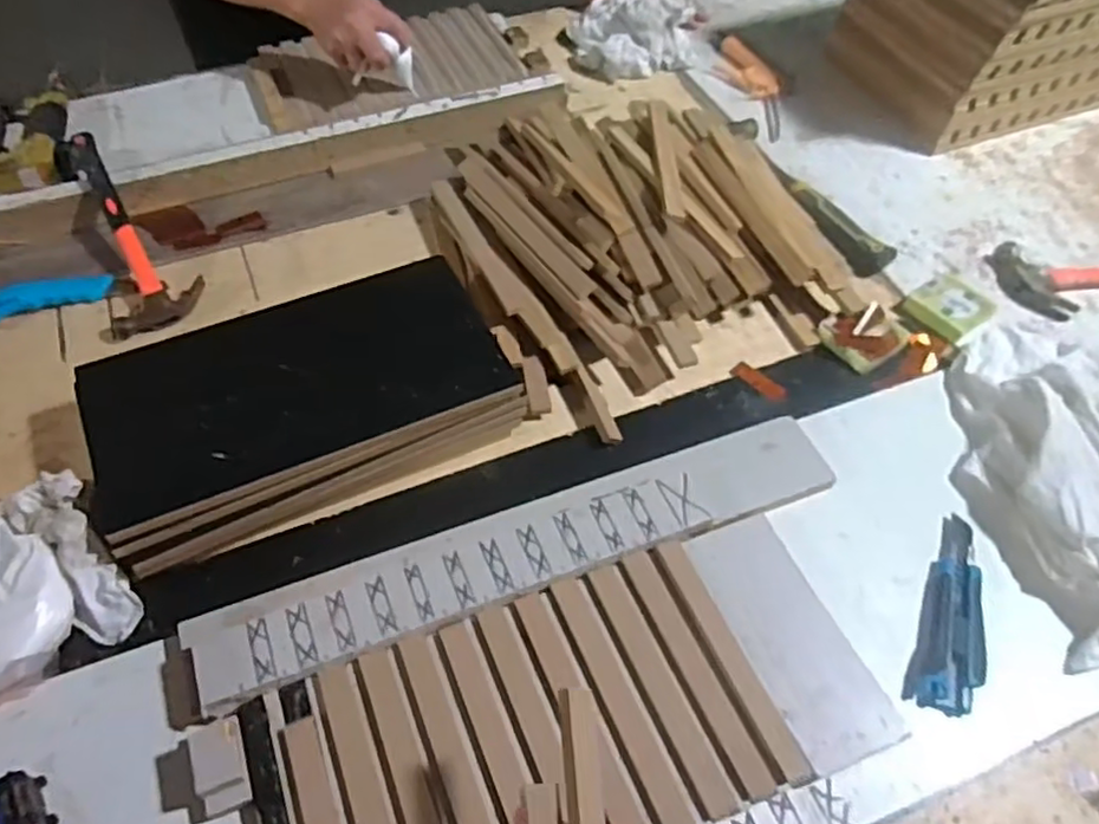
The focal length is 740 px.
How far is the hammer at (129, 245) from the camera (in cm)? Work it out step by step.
Edge pixels: (82, 132), (128, 339)
Physical span across the line of sight ≈ 23.4 cm
Span in pixels = √((128 − 82)² + (339 − 132)²) = 212 px
Distance = focal length × physical span / span in pixels = 740 × 23.4 / 212 = 81.7 cm
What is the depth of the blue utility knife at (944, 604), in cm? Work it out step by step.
Edge pixels: (964, 520), (922, 709)
Physical span across the line of sight ≈ 15.3 cm
Span in pixels = √((964 − 922)² + (709 − 520)²) = 194 px
Distance = focal length × physical span / span in pixels = 740 × 15.3 / 194 = 58.4 cm
